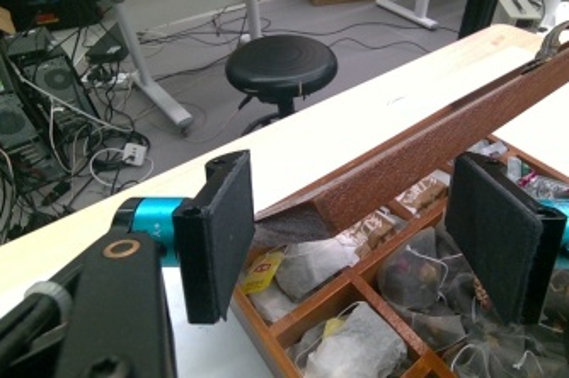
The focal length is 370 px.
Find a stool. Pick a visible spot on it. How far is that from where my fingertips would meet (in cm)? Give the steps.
Where the fingertips would meet: pixel (350, 198), depth ≈ 11.4 cm
Stool: pixel (281, 67), depth ≈ 98.1 cm
Forward = object depth - fingertip depth = 98.1 - 11.4 = 86.7 cm
Right of the fingertips ≈ -10.8 cm
Down from the fingertips ≈ -29.0 cm
Straight-line distance = sqrt(forward^2 + right^2 + down^2) = sqrt(86.7^2 + (-10.8)^2 + (-29.0)^2) = 92.1 cm
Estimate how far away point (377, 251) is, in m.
0.246
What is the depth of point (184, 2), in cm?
155.6
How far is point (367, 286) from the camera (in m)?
0.226
